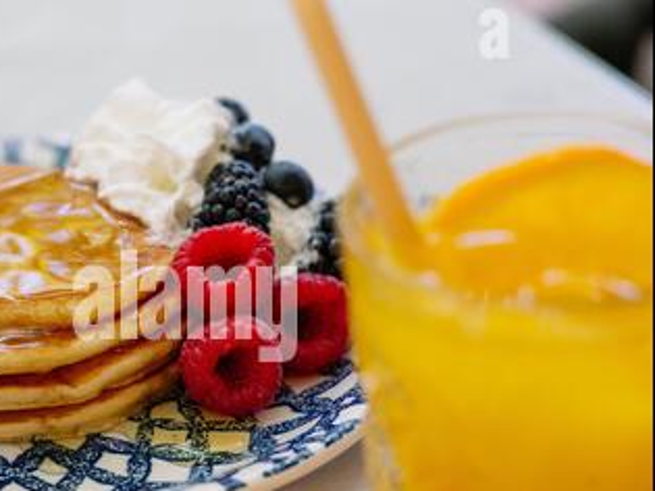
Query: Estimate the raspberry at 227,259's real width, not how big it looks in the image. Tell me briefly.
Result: Approximately 0.9 in.
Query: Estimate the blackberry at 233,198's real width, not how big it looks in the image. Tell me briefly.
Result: Approximately 0.8 in.
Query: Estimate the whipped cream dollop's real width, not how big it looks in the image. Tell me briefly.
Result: Approximately 1.6 in.
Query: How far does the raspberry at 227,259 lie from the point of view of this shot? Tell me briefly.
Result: 22.6 in or so.
